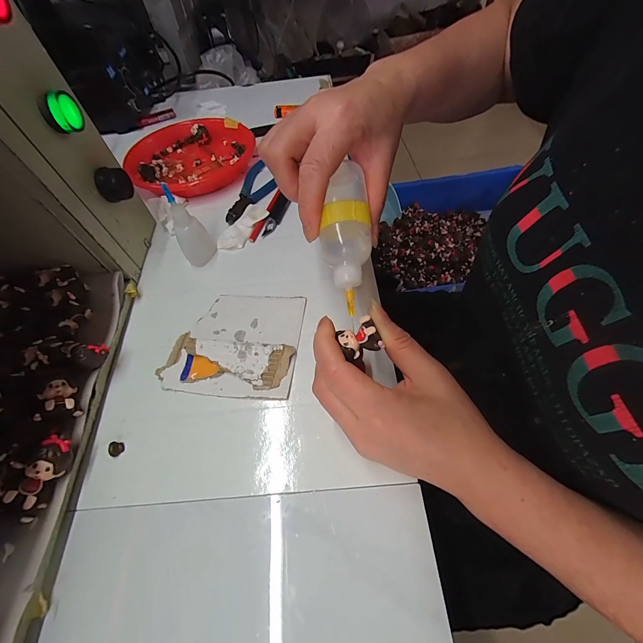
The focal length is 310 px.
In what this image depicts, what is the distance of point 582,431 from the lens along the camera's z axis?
165mm

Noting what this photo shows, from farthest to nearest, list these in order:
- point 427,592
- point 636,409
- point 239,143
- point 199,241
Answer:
point 239,143 > point 199,241 > point 427,592 > point 636,409

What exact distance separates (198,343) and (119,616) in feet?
1.20

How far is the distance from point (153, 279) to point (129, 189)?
91mm

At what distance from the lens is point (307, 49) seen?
1796 mm

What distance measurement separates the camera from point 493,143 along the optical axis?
2.702 feet

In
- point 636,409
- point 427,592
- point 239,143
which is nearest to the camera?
point 636,409

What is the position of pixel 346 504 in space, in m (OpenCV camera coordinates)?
(0.018, 0.130, 0.219)

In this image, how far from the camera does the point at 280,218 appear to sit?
1.218ft

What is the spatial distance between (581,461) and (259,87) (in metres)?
0.72

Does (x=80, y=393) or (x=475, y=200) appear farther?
(x=475, y=200)

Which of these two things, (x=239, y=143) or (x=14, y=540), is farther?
(x=239, y=143)

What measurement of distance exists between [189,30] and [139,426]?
72.7 centimetres

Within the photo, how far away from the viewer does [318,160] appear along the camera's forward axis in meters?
0.20

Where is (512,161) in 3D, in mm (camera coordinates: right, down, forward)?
(527, -442, 853)

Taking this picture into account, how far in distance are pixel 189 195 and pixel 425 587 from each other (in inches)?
17.79

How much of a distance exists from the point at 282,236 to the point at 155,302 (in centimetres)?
15.5

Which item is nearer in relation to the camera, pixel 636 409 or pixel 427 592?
pixel 636 409

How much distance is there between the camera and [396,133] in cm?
23.0

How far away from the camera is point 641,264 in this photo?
0.476ft

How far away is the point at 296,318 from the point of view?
30.0 cm

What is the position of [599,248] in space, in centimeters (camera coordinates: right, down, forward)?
(14.6, -3.8, 16.2)

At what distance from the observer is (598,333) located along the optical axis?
0.16 m
